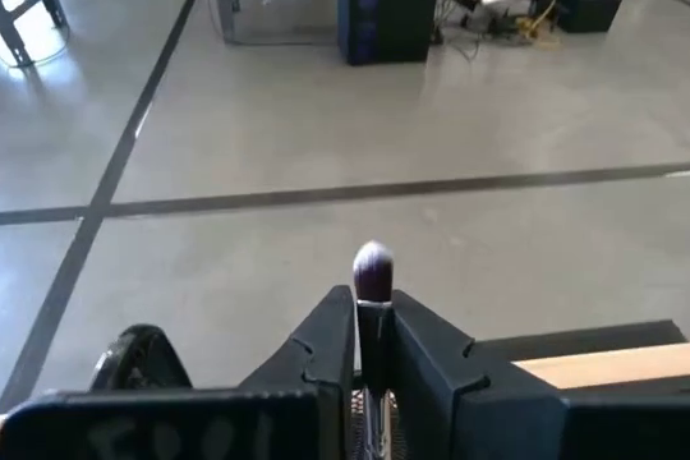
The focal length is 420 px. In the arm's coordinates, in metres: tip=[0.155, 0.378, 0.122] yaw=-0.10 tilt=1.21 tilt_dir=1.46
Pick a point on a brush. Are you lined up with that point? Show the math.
Brush: pixel (373, 276)
Where the gripper would land if lowered vertically: (374, 305)
Gap right in the image ≈ -0.001 m
Gap up in the image ≈ -0.006 m (as if seen from straight overhead; perspective puts the point's pixel above the landing spot)
Image right, in the arm's axes = (cos(yaw), sin(yaw)) = (cos(-0.10), sin(-0.10)) = (0.995, -0.100)
Image up, in the arm's axes = (-sin(yaw), cos(yaw)) = (0.100, 0.995)
Move = gap right × image right + gap up × image up = -0.001 × (0.995, -0.100) + (-0.006) × (0.100, 0.995) = (-0.002, -0.006) m
Goal = tip + move = (0.155, 0.378) + (-0.002, -0.006) = (0.153, 0.372) m
Length of the move = √((-0.002)² + (-0.006)²) = 0.006 m
Lined up (within 0.02 m)? 0.006 < 0.02, so yes
